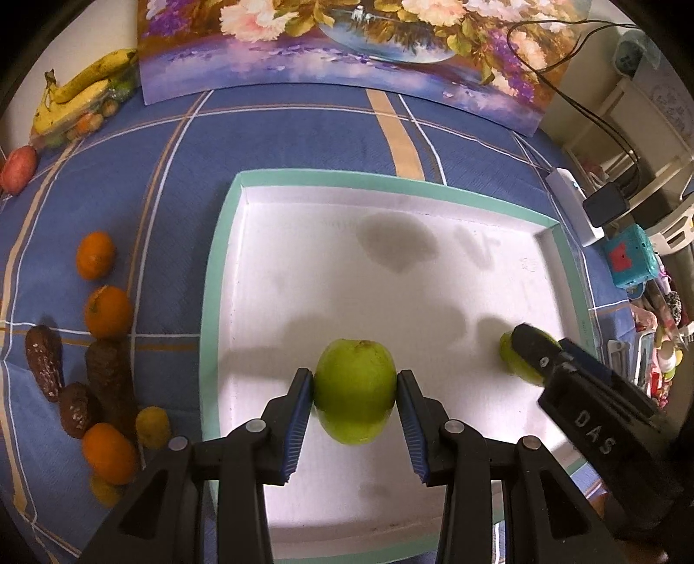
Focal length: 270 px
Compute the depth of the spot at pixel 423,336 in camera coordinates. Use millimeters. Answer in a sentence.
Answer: In camera coordinates, the spot at pixel 423,336 has a depth of 159 millimeters.
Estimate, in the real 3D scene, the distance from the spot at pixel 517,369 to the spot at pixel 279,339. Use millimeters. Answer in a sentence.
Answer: The distance separating the spot at pixel 517,369 and the spot at pixel 279,339 is roughly 151 millimeters.
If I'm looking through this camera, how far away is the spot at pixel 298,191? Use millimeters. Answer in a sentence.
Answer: The range from the camera to the spot at pixel 298,191 is 159 millimeters.
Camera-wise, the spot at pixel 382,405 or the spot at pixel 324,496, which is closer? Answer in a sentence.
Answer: In this photo, of the spot at pixel 382,405 and the spot at pixel 324,496, the one closer to the camera is the spot at pixel 382,405.
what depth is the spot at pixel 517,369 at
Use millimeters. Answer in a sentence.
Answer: The spot at pixel 517,369 lies at roughly 148 millimeters from the camera.
